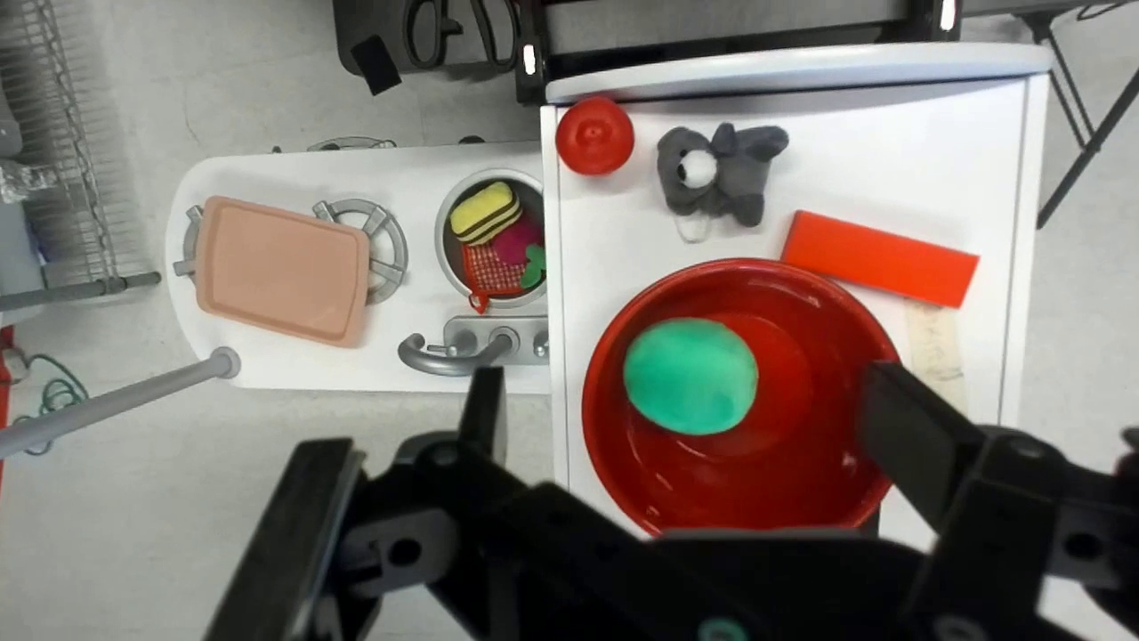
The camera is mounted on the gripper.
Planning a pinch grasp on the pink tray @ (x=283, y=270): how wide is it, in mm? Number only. 150
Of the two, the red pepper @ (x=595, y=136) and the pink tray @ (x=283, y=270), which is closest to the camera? red pepper
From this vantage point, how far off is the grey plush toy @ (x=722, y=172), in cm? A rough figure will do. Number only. 34
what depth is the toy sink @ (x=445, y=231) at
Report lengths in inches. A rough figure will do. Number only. 31
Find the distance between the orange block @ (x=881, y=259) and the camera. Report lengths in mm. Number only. 345
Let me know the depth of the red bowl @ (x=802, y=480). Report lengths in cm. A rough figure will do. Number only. 35
